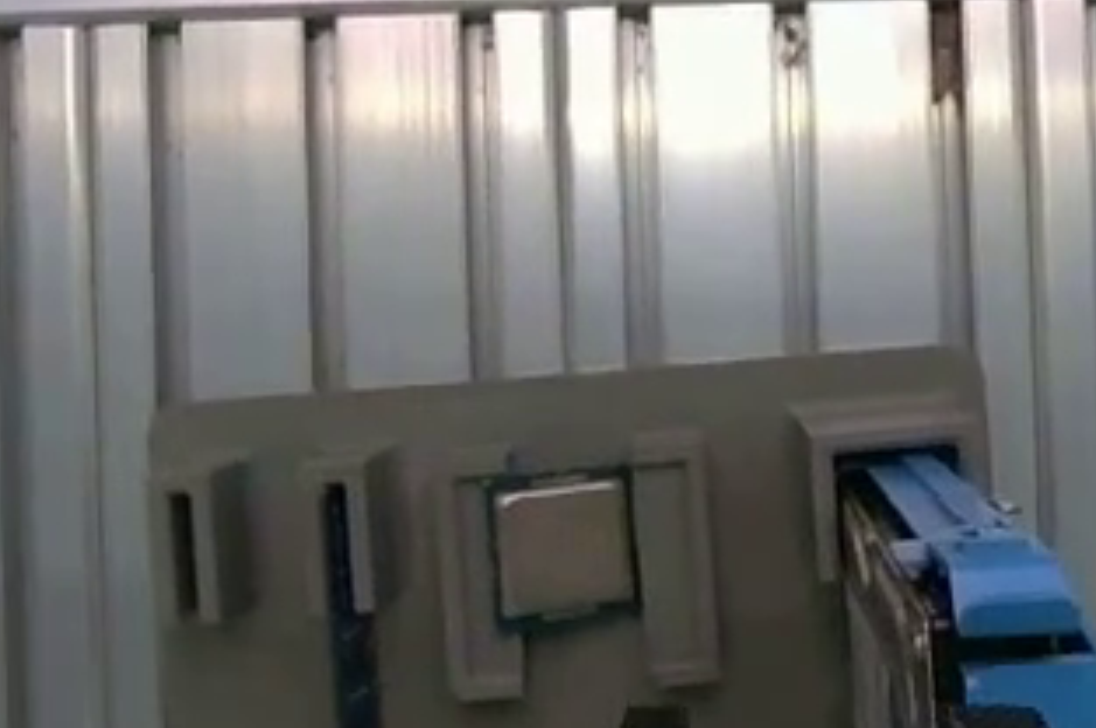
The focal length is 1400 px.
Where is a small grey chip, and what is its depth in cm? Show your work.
Pixel: (562, 554)
Endpoints: (556, 486), (569, 622)
Size in pixels = √((569 - 556)² + (622 - 486)²) = 137 px
Actual size ≈ 3.3 cm
Distance from the camera = focal length · actual size / size in pixels = 1400 · 3.3 / 137 = 33.7 cm
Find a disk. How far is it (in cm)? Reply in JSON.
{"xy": [978, 596], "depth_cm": 19.3}
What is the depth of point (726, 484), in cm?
34.3
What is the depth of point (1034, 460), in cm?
35.4
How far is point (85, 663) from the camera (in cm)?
34.9
